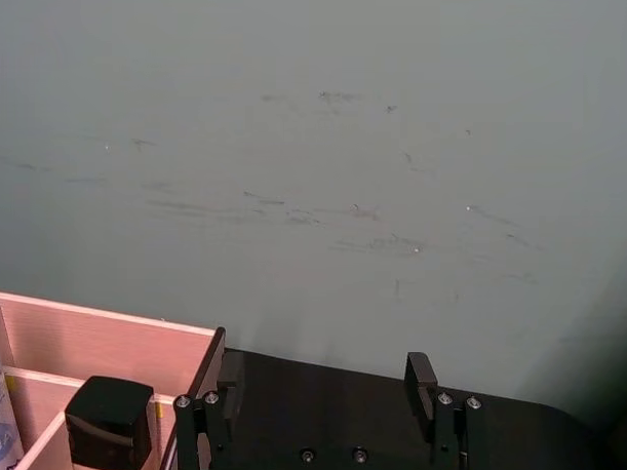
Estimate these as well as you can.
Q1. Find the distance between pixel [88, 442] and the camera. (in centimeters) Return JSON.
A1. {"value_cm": 20.3}

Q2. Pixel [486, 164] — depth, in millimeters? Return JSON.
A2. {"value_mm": 364}

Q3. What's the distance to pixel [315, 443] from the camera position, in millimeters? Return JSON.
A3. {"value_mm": 363}

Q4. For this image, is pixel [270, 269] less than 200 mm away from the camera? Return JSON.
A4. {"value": false}

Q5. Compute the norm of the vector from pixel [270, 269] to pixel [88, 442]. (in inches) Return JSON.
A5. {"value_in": 9.7}

